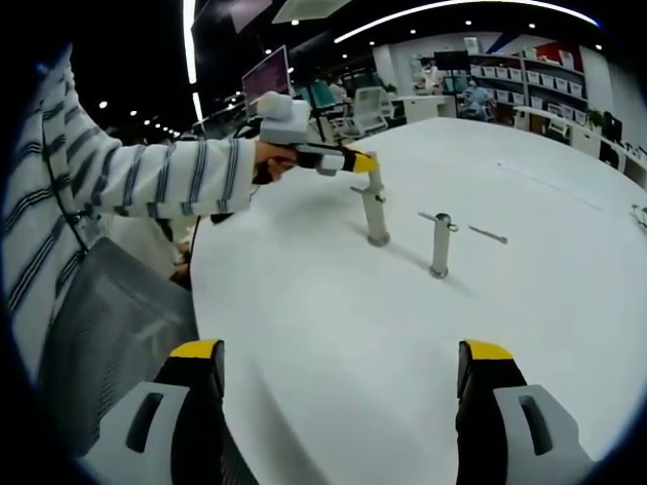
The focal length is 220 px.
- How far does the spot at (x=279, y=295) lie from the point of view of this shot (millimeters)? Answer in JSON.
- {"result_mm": 226}
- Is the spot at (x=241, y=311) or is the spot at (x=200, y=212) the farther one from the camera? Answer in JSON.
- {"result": "spot at (x=200, y=212)"}
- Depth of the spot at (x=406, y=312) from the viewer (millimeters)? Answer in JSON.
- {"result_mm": 167}
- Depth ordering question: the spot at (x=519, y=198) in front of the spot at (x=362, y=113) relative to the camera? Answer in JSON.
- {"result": true}
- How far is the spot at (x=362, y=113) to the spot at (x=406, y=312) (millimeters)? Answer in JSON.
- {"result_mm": 2467}
